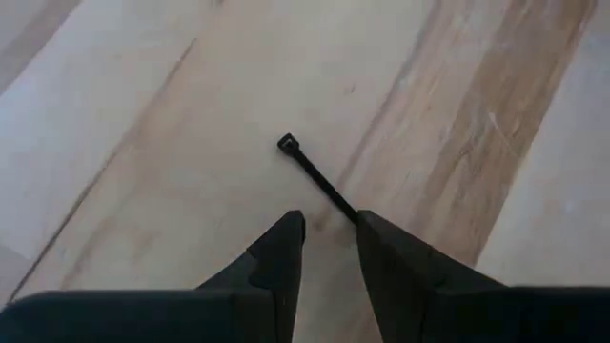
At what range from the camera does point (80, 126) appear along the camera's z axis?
0.108 metres

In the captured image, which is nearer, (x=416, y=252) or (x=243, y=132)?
(x=416, y=252)

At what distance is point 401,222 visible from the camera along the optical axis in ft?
0.371

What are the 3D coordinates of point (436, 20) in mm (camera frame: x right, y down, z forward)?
(55, -63, 126)

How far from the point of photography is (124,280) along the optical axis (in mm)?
103

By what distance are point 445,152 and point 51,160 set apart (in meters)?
0.143

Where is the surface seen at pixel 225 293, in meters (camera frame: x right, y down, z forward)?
(-0.009, 0.014, 0.035)

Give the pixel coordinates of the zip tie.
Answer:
(315, 176)

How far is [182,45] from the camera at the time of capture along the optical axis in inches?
4.56

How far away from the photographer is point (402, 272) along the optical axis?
0.069 meters

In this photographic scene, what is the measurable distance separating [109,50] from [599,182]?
0.648 feet

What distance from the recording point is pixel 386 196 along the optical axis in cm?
11.4

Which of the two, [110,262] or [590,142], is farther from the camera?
[590,142]

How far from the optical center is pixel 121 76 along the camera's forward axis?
11.2cm

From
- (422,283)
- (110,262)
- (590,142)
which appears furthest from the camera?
(590,142)

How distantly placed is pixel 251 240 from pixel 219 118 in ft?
0.150

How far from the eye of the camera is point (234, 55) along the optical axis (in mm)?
117

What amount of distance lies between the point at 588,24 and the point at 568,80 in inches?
1.13
